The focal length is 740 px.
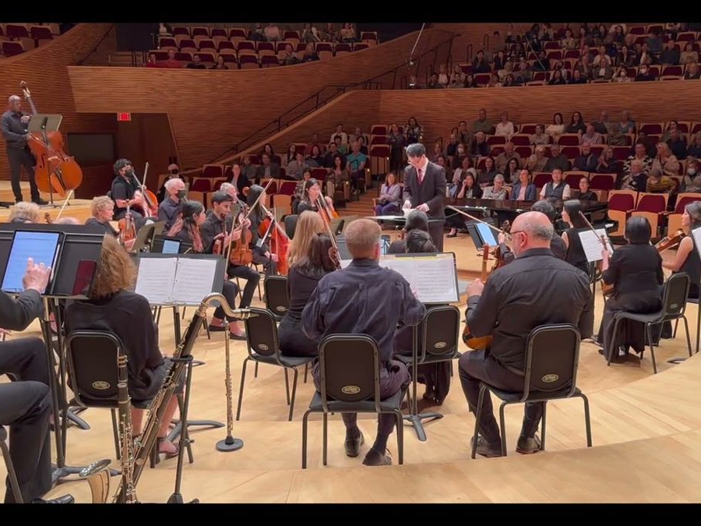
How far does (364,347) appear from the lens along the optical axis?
3.50 metres

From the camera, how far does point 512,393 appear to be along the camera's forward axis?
3668 mm

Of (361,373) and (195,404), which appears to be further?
(195,404)

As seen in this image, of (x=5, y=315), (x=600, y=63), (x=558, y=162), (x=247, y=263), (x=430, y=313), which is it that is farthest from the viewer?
(x=600, y=63)

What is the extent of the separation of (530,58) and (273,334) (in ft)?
43.8

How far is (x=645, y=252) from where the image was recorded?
5.39 meters

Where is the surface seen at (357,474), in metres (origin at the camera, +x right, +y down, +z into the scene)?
(0.03, 0.94, 3.30)

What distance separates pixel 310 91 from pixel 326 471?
1367 cm

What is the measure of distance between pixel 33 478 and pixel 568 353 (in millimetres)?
2481

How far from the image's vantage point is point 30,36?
47.6ft

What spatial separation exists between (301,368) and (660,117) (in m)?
10.6

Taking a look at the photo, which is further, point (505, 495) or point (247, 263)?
point (247, 263)

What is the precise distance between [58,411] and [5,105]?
11.3 meters

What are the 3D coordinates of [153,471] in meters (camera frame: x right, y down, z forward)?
(-0.95, 1.00, 3.58)

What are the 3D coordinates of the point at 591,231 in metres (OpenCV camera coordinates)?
(1.94, -0.26, 5.85)

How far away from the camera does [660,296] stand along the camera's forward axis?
5.44 metres

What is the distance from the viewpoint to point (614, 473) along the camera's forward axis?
3.33 metres

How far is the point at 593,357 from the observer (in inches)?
231

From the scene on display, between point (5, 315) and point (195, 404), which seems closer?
point (5, 315)

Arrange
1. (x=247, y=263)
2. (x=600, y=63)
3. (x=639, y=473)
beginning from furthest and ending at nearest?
(x=600, y=63)
(x=247, y=263)
(x=639, y=473)

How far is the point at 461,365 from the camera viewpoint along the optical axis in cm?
397

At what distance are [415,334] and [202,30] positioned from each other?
1419 cm

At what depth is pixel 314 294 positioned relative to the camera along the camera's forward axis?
3765 millimetres
